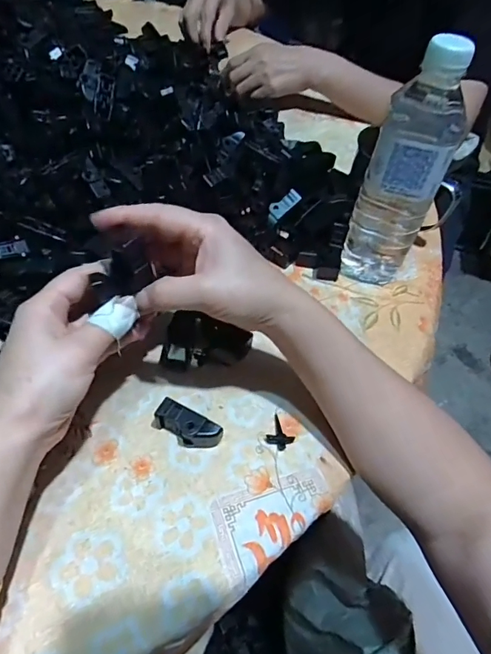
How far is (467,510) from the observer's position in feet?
0.99

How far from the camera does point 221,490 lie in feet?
1.06

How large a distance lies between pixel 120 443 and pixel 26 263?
179 mm

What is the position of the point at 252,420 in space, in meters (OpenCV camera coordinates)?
(0.005, 0.073, 0.358)

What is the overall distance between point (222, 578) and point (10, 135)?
0.42 metres

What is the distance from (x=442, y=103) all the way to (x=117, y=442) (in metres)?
0.34

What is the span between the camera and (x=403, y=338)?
426 mm

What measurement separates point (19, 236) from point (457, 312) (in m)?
1.55

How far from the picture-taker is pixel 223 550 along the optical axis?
0.982 ft

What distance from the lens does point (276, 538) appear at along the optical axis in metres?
0.31

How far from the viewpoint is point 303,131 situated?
2.108 feet

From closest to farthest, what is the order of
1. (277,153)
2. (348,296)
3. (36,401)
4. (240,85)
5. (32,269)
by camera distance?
1. (36,401)
2. (32,269)
3. (348,296)
4. (277,153)
5. (240,85)

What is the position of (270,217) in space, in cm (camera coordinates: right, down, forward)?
(2.7, -11.6, 48.8)

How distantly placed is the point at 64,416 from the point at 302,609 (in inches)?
19.88

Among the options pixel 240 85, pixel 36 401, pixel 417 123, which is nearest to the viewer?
pixel 36 401

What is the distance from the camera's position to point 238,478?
32.9cm

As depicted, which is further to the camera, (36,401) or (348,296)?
(348,296)

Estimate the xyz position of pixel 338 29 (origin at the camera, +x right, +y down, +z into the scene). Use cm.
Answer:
(17.2, -54.8, 84.8)

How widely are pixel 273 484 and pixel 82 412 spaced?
0.504ft

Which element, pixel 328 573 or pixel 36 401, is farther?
pixel 328 573

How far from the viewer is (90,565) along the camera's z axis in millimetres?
288

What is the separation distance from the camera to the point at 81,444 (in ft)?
1.11

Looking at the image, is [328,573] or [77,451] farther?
[328,573]
